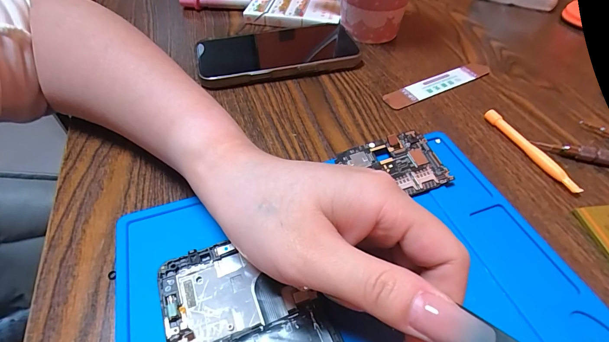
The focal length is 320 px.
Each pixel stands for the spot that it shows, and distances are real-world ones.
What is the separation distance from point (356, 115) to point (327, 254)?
167 mm

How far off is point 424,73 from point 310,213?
235 mm

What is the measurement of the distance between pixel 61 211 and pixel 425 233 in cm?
20.9

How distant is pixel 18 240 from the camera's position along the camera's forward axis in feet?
1.349

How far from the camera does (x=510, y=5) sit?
40.3cm

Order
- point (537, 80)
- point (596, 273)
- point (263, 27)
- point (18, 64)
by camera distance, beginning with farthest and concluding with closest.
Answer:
1. point (263, 27)
2. point (537, 80)
3. point (18, 64)
4. point (596, 273)

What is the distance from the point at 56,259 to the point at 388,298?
179 mm

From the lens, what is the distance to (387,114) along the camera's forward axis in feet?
0.863

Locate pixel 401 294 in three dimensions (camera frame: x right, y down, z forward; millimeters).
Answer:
(32, 41, 107)

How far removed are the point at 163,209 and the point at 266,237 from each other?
0.338ft

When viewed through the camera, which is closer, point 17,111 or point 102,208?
point 102,208

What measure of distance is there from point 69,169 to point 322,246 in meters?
0.198

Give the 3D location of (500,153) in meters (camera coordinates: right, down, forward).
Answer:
(0.144, -0.013, 0.237)

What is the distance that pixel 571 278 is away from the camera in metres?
0.173

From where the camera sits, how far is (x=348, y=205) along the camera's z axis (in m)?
0.120

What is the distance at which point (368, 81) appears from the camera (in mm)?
294

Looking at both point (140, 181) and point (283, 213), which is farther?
point (140, 181)

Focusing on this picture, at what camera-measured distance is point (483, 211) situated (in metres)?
0.200

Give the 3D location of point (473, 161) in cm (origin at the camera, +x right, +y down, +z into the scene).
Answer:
(12.1, -0.7, 23.1)

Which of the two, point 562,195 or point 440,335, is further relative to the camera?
point 562,195

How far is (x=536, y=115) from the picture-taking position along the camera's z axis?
266mm

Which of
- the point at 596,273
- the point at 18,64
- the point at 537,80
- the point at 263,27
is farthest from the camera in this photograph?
the point at 263,27

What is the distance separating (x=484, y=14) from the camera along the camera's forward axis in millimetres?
421
